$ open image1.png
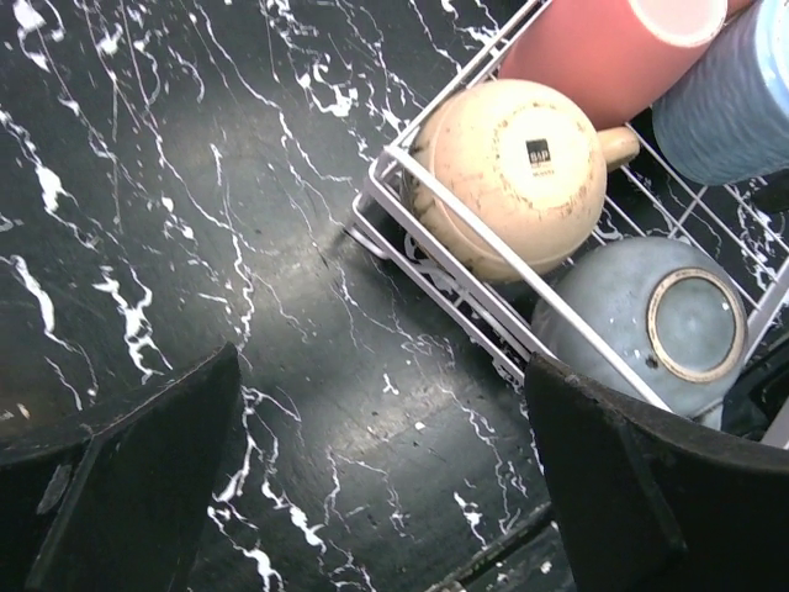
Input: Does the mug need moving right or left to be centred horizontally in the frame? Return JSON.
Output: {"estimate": "left"}
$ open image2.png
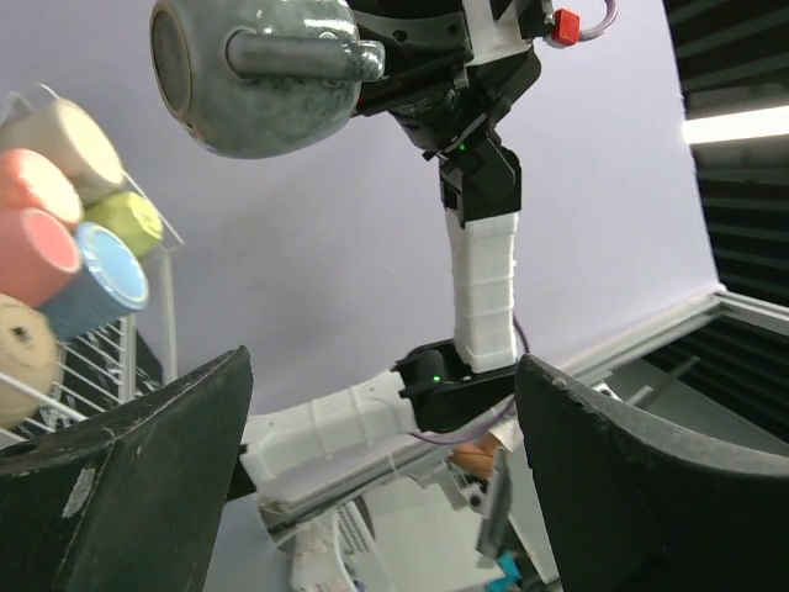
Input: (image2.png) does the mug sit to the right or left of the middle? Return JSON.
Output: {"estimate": "left"}
